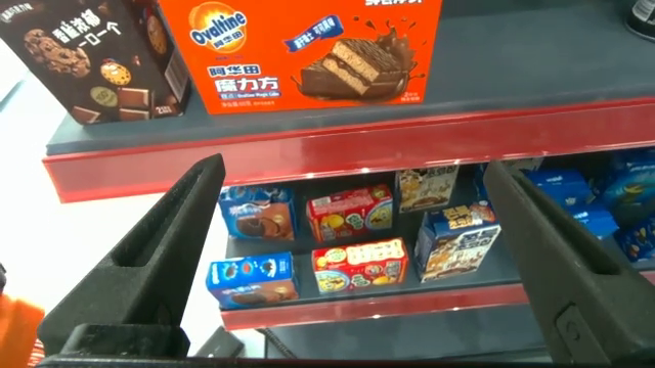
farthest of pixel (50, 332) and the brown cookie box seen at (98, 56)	The brown cookie box seen at (98, 56)
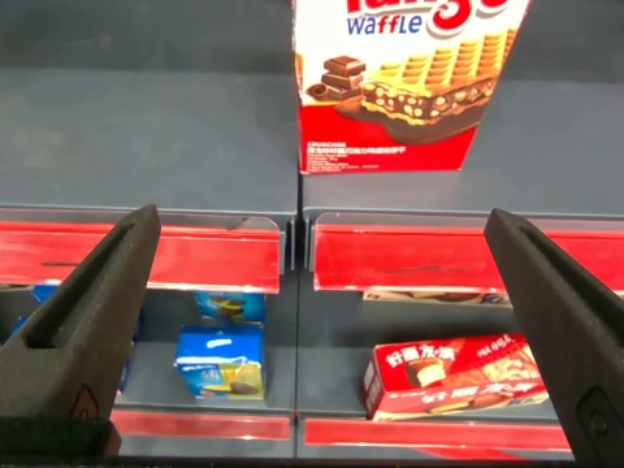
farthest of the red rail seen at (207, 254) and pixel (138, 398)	Pixel (138, 398)
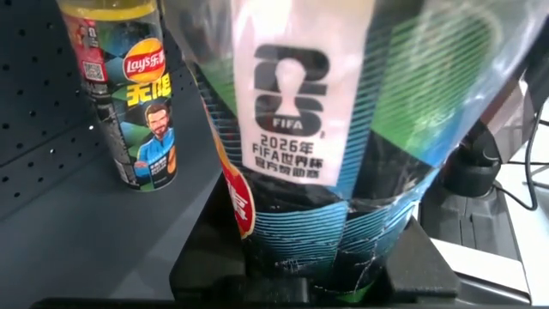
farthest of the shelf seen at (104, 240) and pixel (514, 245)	Pixel (514, 245)
